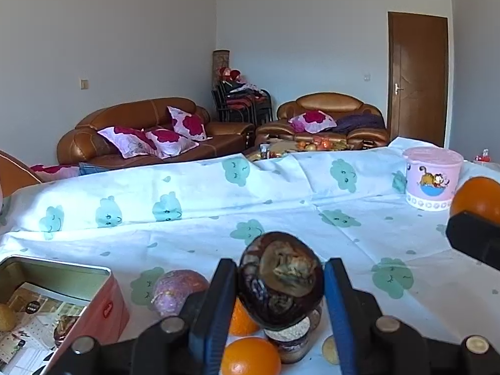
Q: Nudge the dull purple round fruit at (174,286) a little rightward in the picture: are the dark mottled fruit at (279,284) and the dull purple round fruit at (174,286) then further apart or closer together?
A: Closer together
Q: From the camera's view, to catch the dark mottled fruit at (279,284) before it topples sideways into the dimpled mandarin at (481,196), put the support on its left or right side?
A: Right
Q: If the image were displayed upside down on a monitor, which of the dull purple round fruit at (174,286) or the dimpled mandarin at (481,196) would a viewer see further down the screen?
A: The dimpled mandarin
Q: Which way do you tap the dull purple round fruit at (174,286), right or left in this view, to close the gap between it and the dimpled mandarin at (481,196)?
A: Right
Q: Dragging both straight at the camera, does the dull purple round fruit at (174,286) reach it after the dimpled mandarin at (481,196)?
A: Yes
